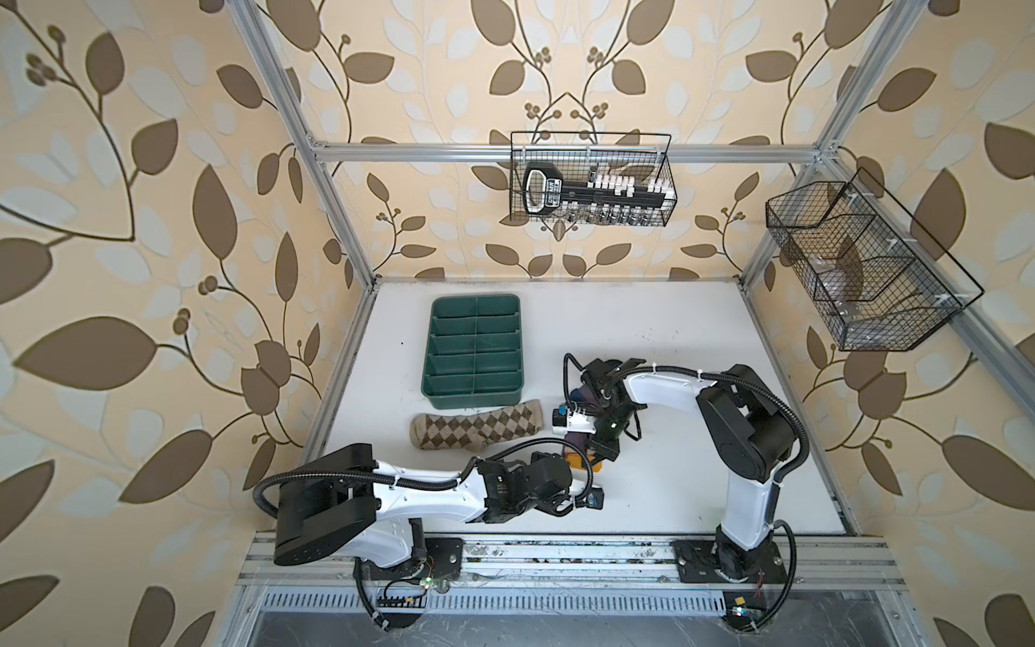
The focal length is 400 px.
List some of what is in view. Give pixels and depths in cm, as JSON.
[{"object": "green plastic divided tray", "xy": [473, 357], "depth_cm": 97.0}, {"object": "black white tool in basket", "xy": [545, 191], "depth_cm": 85.1}, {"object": "aluminium base rail", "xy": [442, 575], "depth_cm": 73.2}]
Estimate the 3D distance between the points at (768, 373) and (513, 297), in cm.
69.7
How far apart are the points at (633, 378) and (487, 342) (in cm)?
46.2
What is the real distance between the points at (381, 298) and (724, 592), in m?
1.097
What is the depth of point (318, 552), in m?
0.436
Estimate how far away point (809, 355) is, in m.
0.997
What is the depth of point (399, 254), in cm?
119.6
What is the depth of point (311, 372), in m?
0.975
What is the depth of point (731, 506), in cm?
61.3
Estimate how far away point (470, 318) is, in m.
1.050
